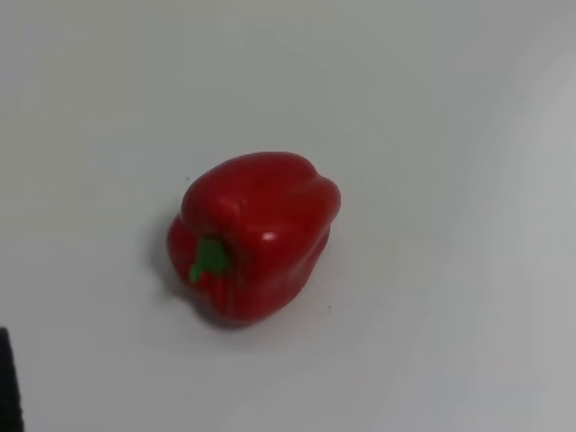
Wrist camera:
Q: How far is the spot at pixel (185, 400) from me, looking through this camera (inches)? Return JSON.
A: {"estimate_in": 15.2}
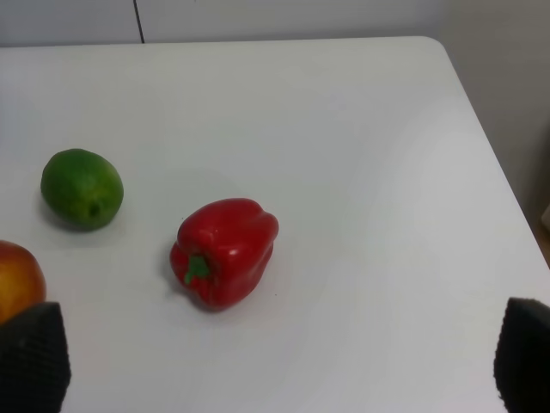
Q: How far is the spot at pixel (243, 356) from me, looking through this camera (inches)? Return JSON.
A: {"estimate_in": 15.2}
